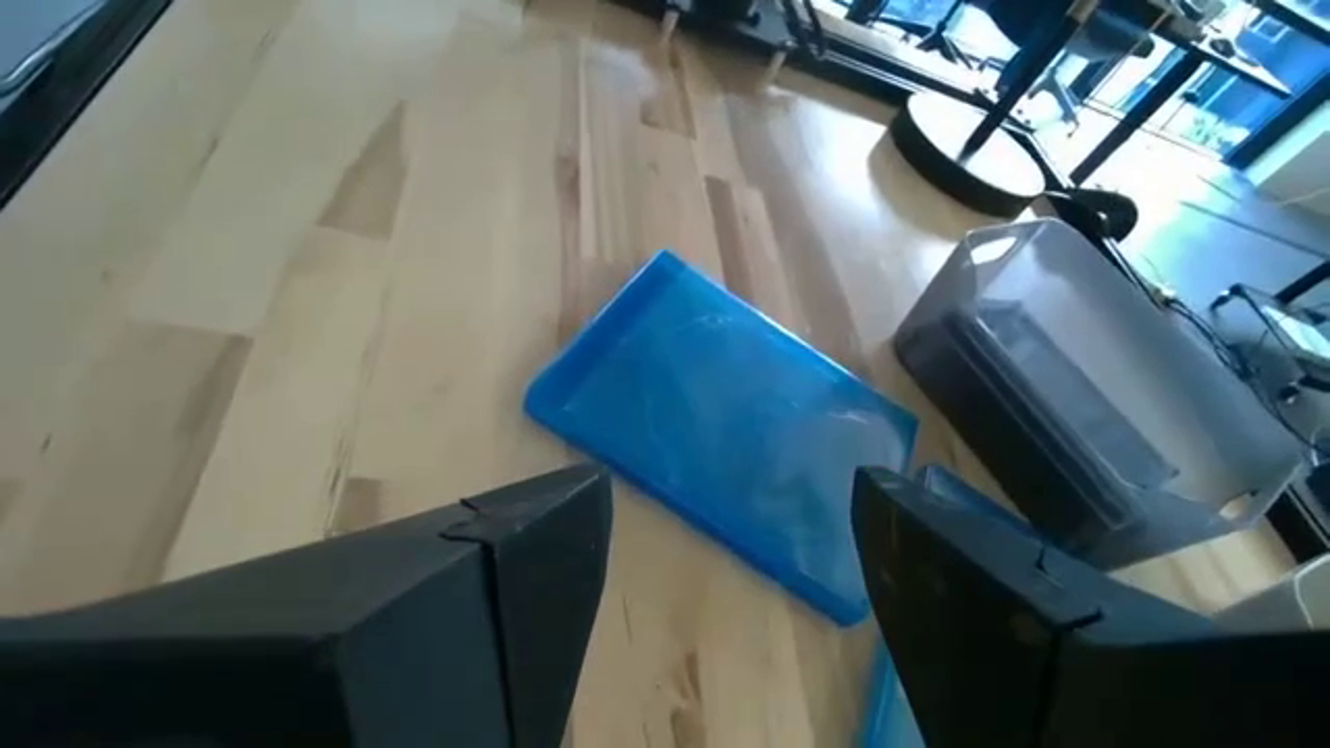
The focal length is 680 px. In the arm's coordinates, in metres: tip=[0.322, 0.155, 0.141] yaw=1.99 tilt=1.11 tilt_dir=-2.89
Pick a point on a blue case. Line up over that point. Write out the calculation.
Blue case: at (686, 391)
Where the gripper would land: (556, 734)
Error right in the image ≈ 0.046 m
Error up in the image ≈ 0.157 m
Image right, in the arm's axes = (cos(yaw), sin(yaw)) = (cos(1.99), sin(1.99)) = (-0.407, 0.913)
Image up, in the arm's axes = (-sin(yaw), cos(yaw)) = (-0.913, -0.407)
Move = error right × image right + error up × image up = 0.046 × (-0.407, 0.913) + 0.157 × (-0.913, -0.407) = (-0.162, -0.022) m
Goal = tip + move = (0.322, 0.155) + (-0.162, -0.022) = (0.160, 0.133) m
Distance to move = √((-0.162)² + (-0.022)²) = 0.163 m
Lined up before moving (within 0.02 m)? 0.163 ≥ 0.02, so no
